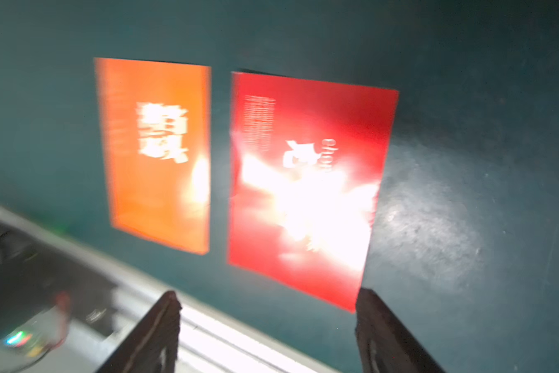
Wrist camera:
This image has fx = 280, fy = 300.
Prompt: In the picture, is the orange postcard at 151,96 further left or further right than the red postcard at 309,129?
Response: Left.

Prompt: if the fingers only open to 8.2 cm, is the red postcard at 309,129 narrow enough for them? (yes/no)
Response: No.

